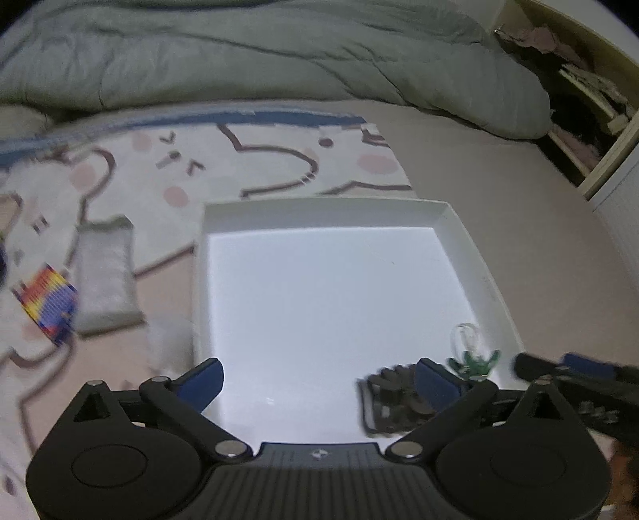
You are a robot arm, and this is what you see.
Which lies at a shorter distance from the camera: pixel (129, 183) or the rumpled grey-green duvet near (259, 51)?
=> pixel (129, 183)
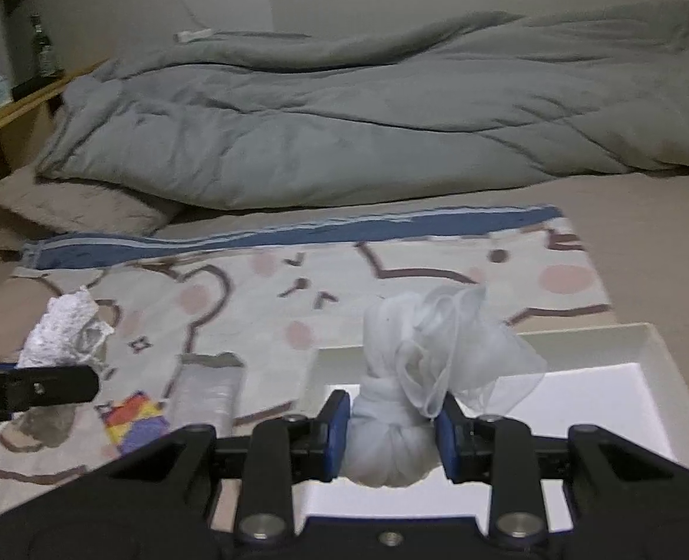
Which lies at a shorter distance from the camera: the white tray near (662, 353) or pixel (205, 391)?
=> white tray near (662, 353)
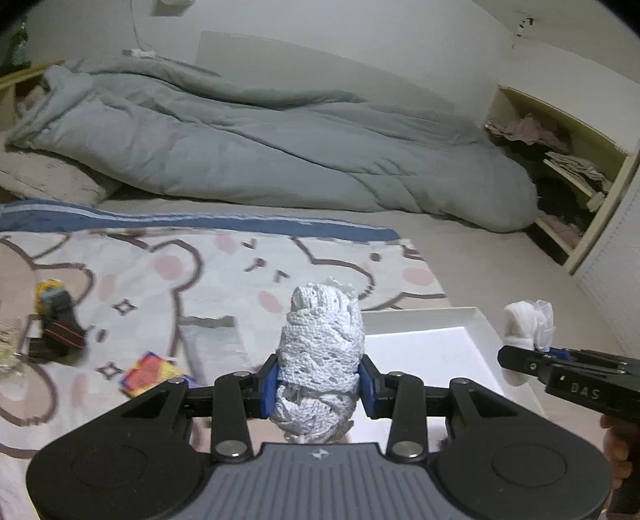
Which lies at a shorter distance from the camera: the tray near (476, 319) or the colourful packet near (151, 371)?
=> colourful packet
